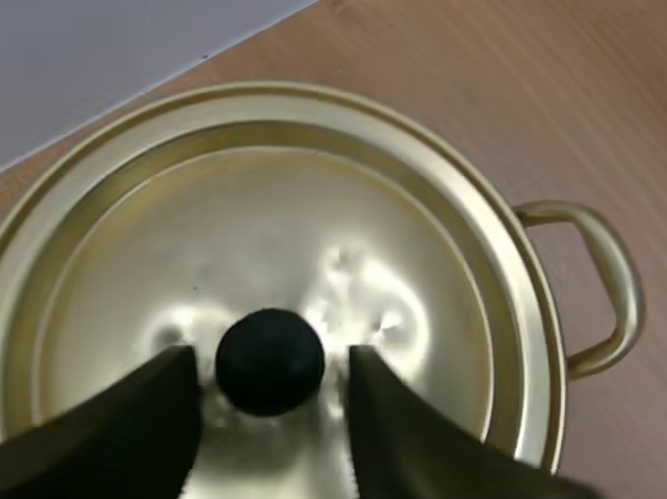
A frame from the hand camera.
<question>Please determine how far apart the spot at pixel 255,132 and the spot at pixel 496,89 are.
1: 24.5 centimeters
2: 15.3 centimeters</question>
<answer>2</answer>
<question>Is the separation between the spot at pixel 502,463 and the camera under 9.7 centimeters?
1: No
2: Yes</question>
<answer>2</answer>
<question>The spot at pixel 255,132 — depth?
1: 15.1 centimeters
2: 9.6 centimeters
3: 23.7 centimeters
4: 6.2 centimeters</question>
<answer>1</answer>
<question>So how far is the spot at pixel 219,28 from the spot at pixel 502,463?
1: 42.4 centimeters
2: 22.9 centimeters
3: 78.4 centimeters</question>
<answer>2</answer>
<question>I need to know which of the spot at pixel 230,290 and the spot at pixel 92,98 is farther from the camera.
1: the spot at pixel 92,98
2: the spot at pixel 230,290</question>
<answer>1</answer>
